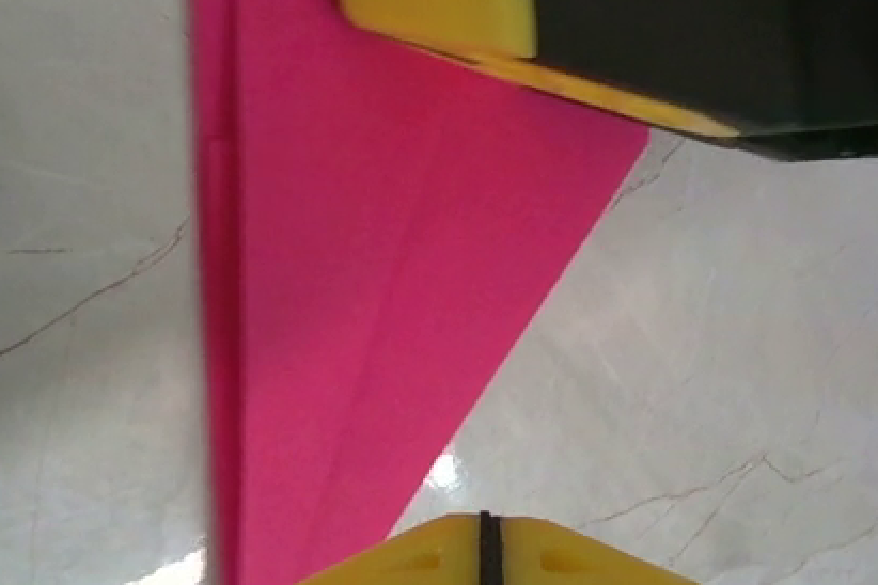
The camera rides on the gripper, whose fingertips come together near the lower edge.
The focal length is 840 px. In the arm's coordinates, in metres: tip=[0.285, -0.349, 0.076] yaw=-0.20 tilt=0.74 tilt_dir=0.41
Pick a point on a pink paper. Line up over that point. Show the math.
Pink paper: at (400, 201)
Going straight down, the gripper lands at: (287, 448)
Offset right in the image: about 0.021 m
Offset up in the image: about 0.041 m
Image right, in the arm's axes = (cos(yaw), sin(yaw)) = (cos(-0.20), sin(-0.20)) = (0.980, -0.199)
Image up, in the arm's axes = (-sin(yaw), cos(yaw)) = (0.199, 0.980)
Move = offset right * image right + offset up * image up = 0.021 * (0.980, -0.199) + 0.041 * (0.199, 0.980) = (0.029, 0.036) m
Goal = tip + move = (0.285, -0.349) + (0.029, 0.036) = (0.314, -0.313) m
Length of the move = sqrt(0.029^2 + 0.036^2) = 0.046 m
Lined up to begin with (within 0.02 m)? 0.046 >= 0.02, so no
